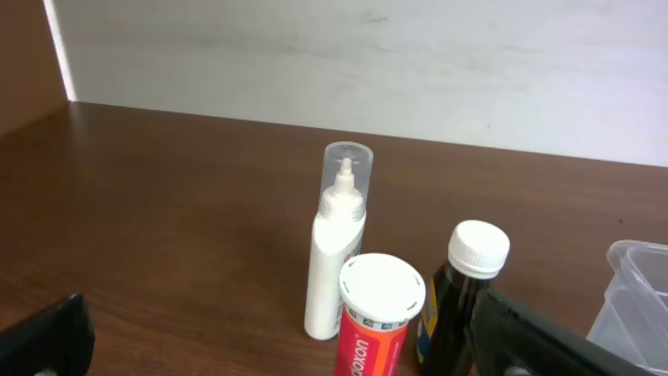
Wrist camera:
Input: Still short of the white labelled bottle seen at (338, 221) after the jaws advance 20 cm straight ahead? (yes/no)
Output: No
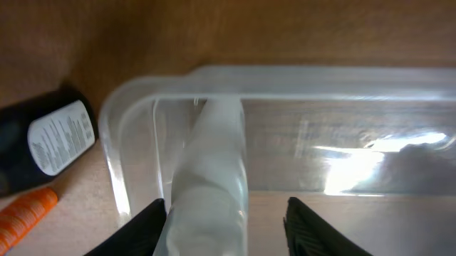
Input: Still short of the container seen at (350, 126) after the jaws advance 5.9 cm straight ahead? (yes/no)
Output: Yes
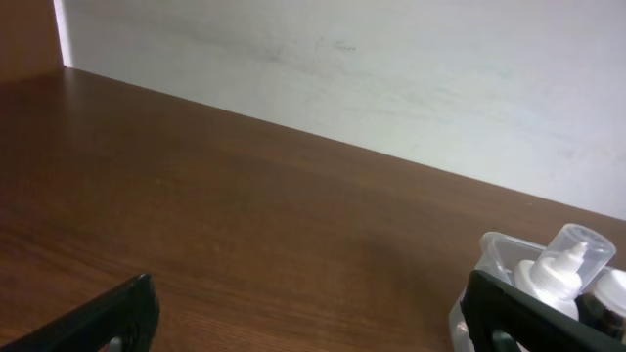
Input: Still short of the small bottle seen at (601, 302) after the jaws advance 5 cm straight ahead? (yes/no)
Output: Yes
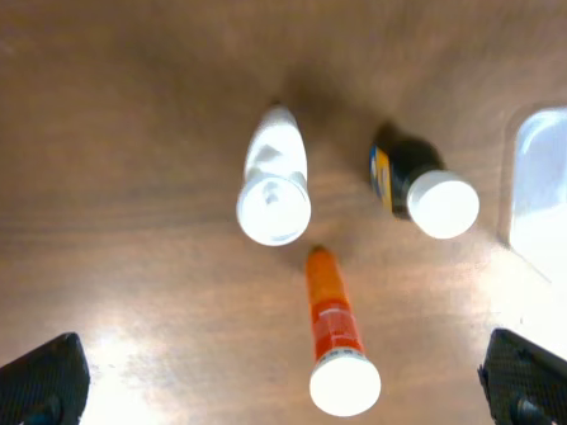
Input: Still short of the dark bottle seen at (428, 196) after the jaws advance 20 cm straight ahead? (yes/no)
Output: No
